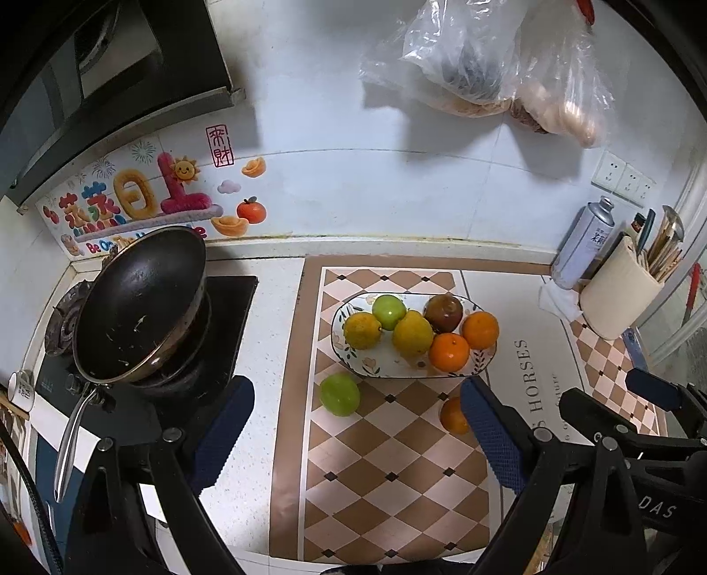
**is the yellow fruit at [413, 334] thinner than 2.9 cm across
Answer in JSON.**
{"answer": false}

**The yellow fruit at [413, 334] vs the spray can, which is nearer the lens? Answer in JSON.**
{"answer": "yellow fruit"}

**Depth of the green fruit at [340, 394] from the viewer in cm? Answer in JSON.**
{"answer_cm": 34.4}

